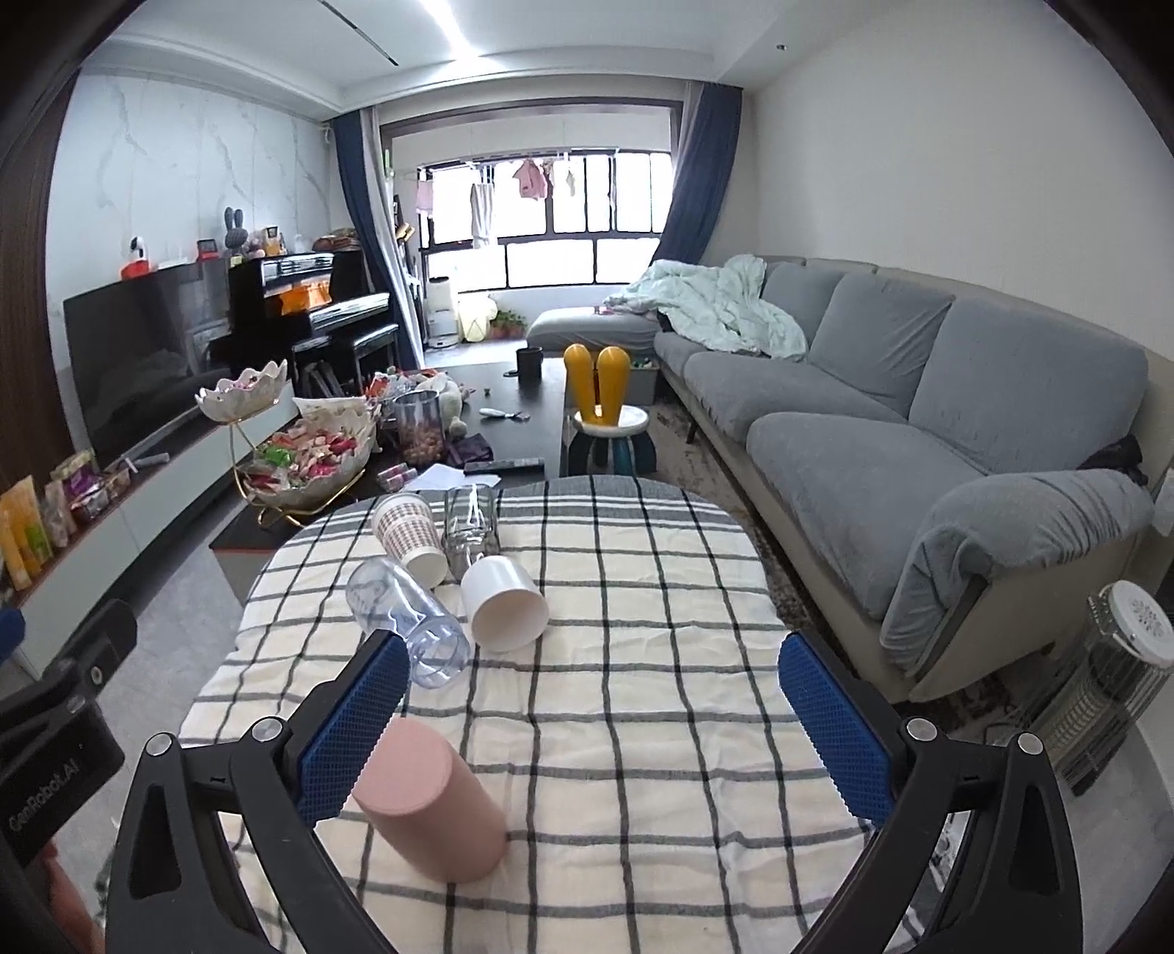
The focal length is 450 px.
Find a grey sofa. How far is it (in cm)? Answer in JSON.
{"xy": [880, 410], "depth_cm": 124.0}
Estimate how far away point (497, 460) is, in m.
0.90
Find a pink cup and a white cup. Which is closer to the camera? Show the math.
Pink cup: pixel (430, 795), depth ≈ 15.9 cm
White cup: pixel (507, 601), depth ≈ 34.9 cm
Comparison: 15.9 < 34.9
Closer: pink cup
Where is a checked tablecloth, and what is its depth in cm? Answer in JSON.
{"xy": [646, 704], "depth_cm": 32.2}
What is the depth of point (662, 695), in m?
0.33
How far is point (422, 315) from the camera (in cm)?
417.5
